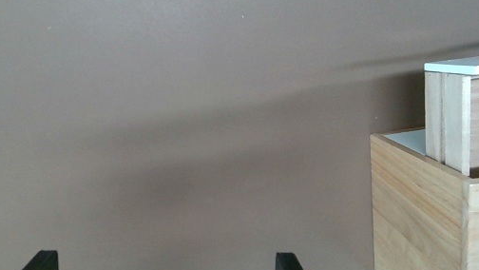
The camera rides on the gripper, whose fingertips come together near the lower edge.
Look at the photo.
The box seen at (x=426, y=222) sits 0.416 m from the gripper's fingertips.
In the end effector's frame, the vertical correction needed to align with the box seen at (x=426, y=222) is 0.087 m down.
